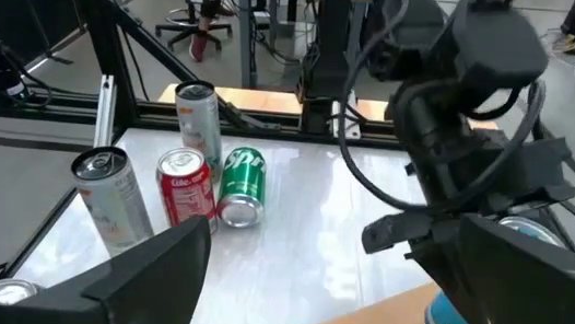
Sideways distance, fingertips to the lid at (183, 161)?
15.5 cm left
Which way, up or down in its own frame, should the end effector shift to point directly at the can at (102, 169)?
down
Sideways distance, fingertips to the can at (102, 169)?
21.7 cm left
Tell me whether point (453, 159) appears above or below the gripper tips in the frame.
above
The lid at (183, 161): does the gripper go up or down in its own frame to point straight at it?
down
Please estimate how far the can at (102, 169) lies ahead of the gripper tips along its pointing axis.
around 24.9 cm
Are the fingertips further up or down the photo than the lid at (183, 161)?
down
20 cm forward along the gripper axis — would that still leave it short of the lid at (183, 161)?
yes
